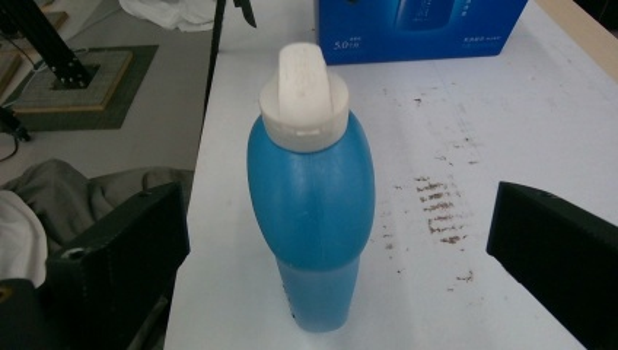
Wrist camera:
Operator: What's the as-the-crow-flies distance from the surface at (290, 181) to the surface at (570, 101)? No need to be exact.
Robot: 41 centimetres.
Operator: Checking: how far is the surface at (556, 321) from my camera right now? No need to be exact.
Robot: 23 centimetres.
Operator: Is it the surface at (290, 181) or the surface at (123, 25) that's closer to the camera?
Robot: The surface at (290, 181).
Operator: please estimate depth for the surface at (117, 146)
No need to be exact.
Robot: 124 centimetres.
Operator: Which object lies further away from the lens, the surface at (108, 153) or the surface at (570, 101)?
Robot: The surface at (108, 153).
Operator: Give me the depth of the surface at (88, 331). No need to be exact.
Robot: 6 centimetres.
Operator: If I drew a straight line from the surface at (123, 25) to the surface at (88, 331), how long would it be? No need to be exact.
Robot: 217 centimetres.
